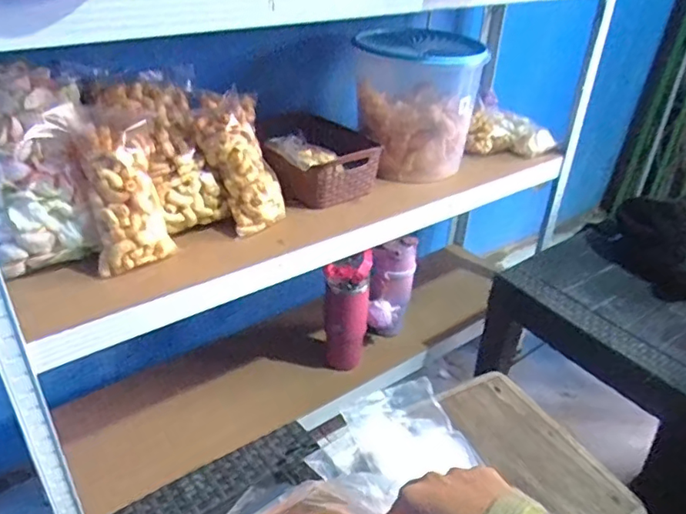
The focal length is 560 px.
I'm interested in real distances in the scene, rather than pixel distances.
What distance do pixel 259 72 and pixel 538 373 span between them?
102.4 centimetres

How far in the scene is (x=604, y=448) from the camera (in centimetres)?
134.2

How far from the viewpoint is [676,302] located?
42.52 inches

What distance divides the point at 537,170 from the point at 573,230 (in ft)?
3.675

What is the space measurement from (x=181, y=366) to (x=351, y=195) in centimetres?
52.6

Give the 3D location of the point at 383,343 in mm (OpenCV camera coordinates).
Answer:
(92, 199, 1296)

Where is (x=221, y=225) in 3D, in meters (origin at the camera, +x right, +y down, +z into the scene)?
(-0.206, -0.054, 0.954)

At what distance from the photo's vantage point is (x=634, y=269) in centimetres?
120.7

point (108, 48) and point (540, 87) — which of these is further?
point (540, 87)

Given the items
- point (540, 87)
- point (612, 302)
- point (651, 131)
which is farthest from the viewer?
point (651, 131)

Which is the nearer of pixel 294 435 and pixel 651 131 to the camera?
pixel 294 435

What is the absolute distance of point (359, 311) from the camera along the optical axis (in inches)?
45.60

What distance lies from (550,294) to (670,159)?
4.417 ft

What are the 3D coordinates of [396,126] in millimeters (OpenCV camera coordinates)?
(104, -253, 1092)

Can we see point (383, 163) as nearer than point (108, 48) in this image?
No

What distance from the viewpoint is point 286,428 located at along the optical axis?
2.578 ft

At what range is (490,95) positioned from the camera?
141.8 centimetres

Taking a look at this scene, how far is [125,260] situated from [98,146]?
160mm

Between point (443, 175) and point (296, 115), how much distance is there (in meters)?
0.328

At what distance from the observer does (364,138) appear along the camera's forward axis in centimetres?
113.3

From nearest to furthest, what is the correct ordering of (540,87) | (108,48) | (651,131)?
1. (108,48)
2. (540,87)
3. (651,131)

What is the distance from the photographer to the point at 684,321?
104.3 centimetres

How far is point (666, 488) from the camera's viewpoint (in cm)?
94.8
